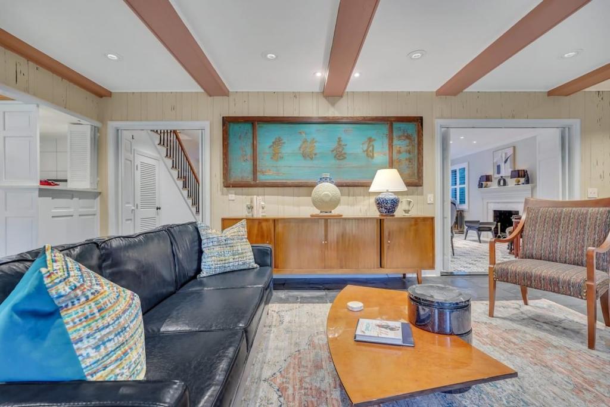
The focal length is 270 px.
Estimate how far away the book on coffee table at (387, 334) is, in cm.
122.0
